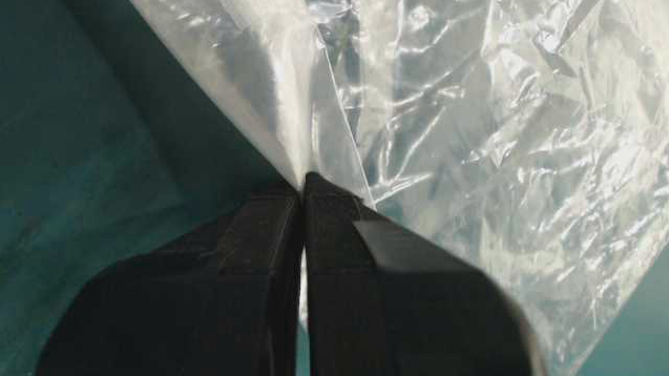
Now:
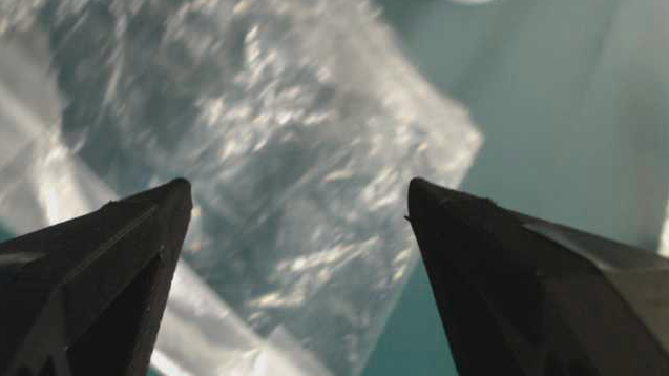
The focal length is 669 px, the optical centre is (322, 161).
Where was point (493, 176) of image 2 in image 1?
out of view
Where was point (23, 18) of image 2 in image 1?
out of view
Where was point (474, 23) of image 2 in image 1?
out of view
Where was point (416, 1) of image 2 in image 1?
out of view
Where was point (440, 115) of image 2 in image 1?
out of view
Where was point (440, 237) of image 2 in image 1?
on the gripper
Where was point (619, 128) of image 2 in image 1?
out of view
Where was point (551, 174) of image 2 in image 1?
out of view
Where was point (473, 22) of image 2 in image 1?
out of view
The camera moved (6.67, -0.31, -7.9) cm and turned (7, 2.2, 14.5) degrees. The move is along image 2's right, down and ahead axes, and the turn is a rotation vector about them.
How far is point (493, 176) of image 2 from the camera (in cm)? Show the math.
Same point in image 1: out of view, so can't triangulate
Depth by eye ≈ 39.2 cm
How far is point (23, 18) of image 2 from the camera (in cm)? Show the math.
Same point in image 1: out of view, so can't triangulate
Depth by eye ≈ 24.0 cm
